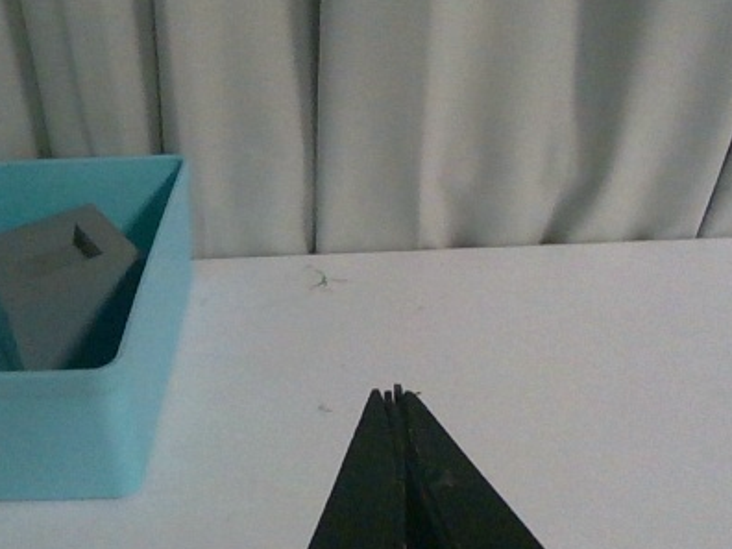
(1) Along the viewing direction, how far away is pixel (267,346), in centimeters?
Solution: 52.0 centimeters.
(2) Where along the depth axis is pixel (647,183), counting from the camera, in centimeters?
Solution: 60.4 centimeters.
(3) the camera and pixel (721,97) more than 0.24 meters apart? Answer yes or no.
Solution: Yes.
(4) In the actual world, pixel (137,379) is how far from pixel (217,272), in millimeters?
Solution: 213 millimeters.
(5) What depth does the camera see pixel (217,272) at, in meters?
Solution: 0.593 meters.
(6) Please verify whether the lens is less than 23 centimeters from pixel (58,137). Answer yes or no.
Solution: No.
